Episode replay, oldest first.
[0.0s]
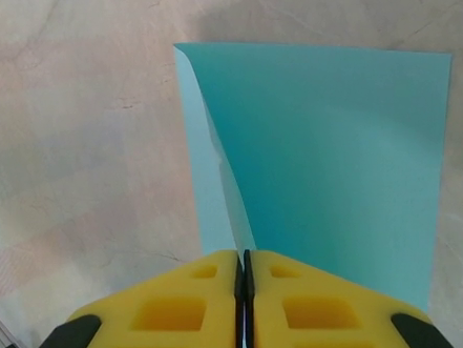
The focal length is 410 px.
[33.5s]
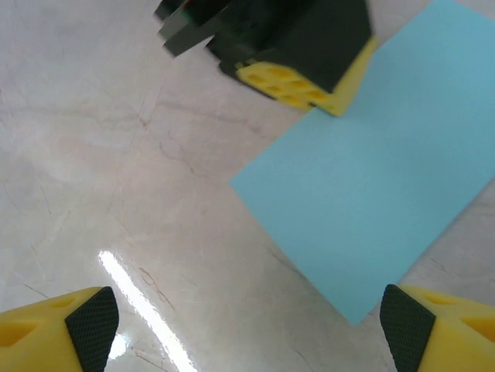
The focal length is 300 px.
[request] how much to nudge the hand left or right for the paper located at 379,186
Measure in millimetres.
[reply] Right by 76 mm
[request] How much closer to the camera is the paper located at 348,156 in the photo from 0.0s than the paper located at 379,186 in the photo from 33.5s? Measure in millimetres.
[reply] 48 mm
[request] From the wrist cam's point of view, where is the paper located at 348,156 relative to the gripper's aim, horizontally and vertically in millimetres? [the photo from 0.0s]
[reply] Right by 32 mm / up by 6 mm
